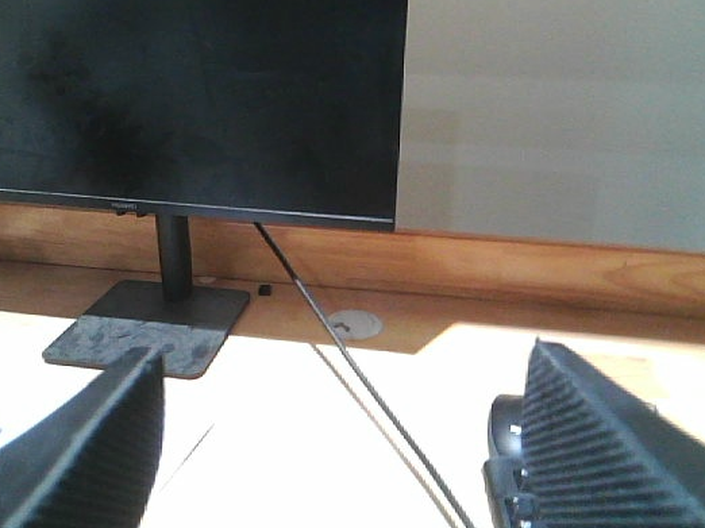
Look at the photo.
Along the camera's viewing axis, the surface at (589,291) is 82.1cm out.
Judging by eye, the surface at (178,182) is 64.6cm from the camera.
From the lens, the surface at (654,378) is about 69.8cm away.
In terms of distance to the camera, between the surface at (481,340) and the surface at (274,177) the larger belongs to the surface at (481,340).
